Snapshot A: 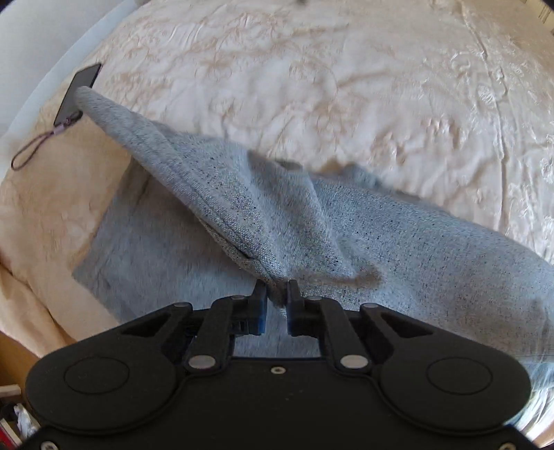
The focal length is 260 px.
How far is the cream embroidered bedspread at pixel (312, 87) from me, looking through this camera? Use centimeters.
31.5
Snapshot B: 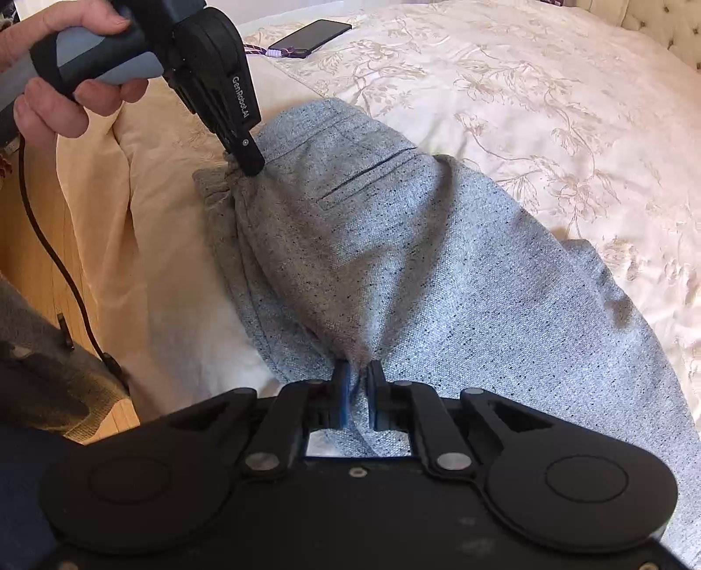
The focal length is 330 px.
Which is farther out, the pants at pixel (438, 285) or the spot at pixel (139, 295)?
spot at pixel (139, 295)
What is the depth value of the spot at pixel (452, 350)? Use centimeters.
17.5
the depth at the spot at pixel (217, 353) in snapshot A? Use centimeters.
6.3
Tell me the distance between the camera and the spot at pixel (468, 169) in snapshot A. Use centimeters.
28.2
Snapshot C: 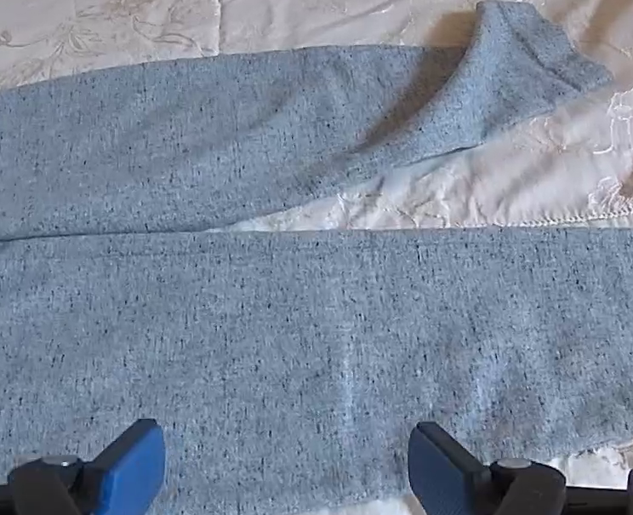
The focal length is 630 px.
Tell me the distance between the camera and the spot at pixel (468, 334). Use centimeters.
37.9
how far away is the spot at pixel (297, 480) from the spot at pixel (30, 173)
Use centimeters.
32.4
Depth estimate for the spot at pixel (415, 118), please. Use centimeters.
49.2
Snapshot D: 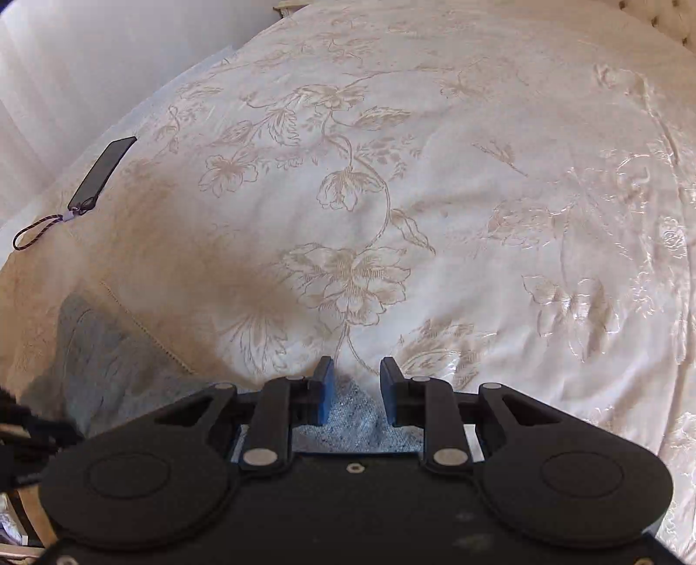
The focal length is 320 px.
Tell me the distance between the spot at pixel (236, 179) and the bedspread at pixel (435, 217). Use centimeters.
20.0
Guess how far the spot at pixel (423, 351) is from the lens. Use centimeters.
20.2
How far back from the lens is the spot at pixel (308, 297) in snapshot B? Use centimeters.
19.2
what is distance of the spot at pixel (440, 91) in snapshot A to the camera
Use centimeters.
31.3
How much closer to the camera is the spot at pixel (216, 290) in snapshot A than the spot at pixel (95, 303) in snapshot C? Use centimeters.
17.0
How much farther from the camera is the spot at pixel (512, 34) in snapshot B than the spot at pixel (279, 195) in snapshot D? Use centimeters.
19.6
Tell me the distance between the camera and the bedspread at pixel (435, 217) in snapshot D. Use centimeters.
24.8
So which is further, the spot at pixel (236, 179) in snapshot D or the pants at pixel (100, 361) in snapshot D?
spot at pixel (236, 179) in snapshot D
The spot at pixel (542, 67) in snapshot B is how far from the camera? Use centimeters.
40.6
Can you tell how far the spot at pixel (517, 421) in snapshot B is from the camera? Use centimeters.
7.3
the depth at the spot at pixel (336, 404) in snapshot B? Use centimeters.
9.6
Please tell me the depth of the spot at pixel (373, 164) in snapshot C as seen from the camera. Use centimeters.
46.2
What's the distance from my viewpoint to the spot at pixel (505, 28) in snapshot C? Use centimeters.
58.0
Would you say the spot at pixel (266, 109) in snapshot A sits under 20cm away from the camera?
No
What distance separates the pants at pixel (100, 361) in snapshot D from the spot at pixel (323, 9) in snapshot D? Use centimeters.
92.3
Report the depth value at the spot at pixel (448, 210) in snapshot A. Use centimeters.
26.9
